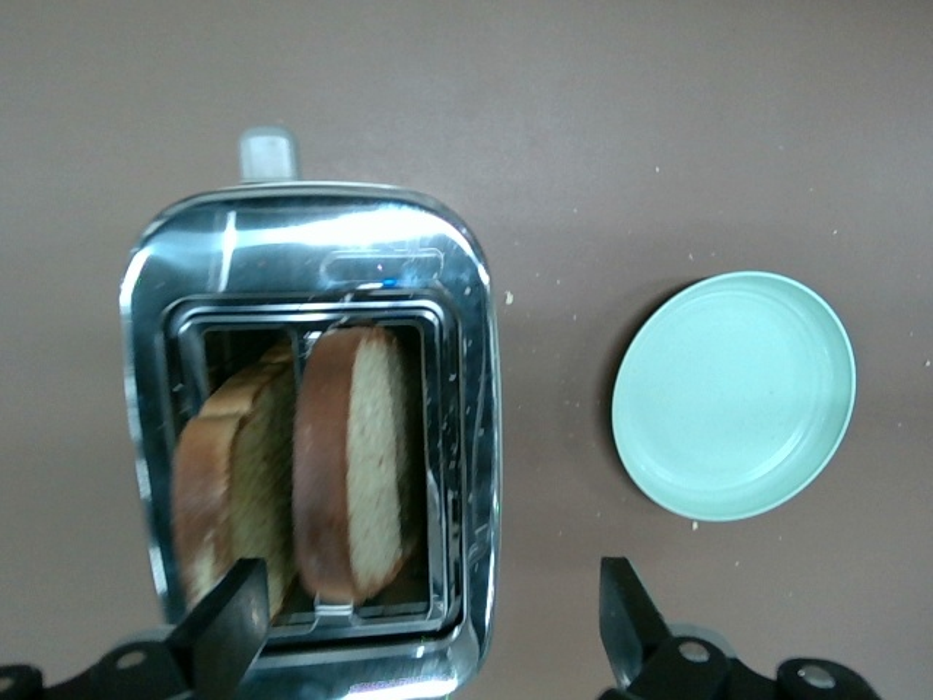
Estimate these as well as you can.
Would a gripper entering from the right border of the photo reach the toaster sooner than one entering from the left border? no
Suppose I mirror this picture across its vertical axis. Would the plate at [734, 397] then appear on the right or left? left
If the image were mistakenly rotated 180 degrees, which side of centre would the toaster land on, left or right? right
